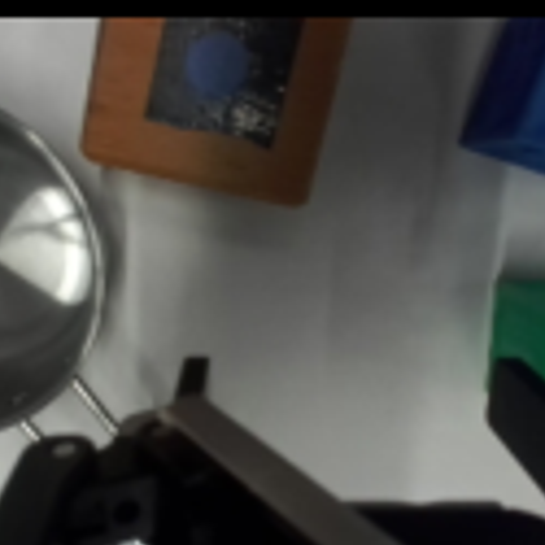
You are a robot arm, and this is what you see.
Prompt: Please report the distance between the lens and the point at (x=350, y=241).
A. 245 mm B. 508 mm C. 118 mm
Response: A.

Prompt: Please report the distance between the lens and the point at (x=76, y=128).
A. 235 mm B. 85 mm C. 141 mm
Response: A.

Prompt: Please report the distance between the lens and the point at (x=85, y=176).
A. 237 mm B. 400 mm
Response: A.

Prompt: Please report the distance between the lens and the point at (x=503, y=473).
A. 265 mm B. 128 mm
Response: A.

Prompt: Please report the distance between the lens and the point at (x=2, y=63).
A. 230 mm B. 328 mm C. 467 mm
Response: A.

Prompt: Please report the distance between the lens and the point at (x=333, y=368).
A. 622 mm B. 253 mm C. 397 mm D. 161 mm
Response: B.

